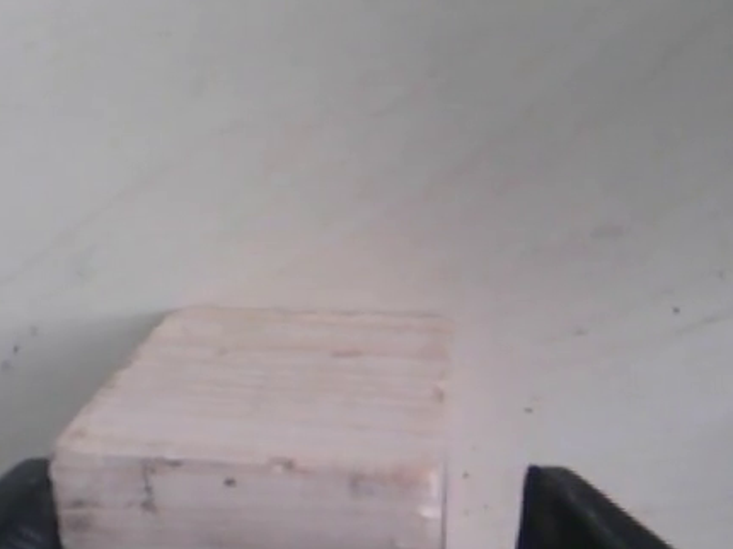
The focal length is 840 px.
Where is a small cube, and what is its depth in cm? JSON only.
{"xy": [251, 479], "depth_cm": 9.9}
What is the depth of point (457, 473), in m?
0.156
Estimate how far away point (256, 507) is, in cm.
10.0
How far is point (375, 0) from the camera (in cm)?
12.7
